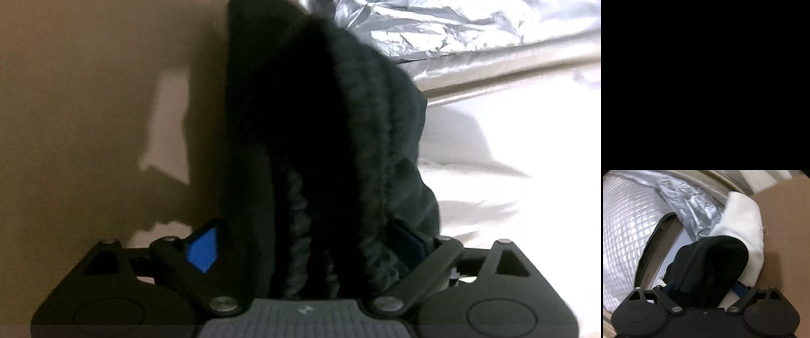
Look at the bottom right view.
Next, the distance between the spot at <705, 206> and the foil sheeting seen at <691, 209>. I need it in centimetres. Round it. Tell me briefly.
Straight-line distance, the spot at <705, 206> to the foil sheeting seen at <691, 209>: 12 centimetres.
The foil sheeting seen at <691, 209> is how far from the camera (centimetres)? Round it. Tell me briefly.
The foil sheeting seen at <691, 209> is at a depth of 73 centimetres.
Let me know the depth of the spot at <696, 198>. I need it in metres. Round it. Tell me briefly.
In camera coordinates, the spot at <696, 198> has a depth of 0.72 metres.
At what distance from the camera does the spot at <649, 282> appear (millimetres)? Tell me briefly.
The estimated depth of the spot at <649, 282> from the camera is 738 millimetres.
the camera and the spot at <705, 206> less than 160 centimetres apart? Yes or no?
Yes
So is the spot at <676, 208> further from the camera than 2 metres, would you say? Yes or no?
No
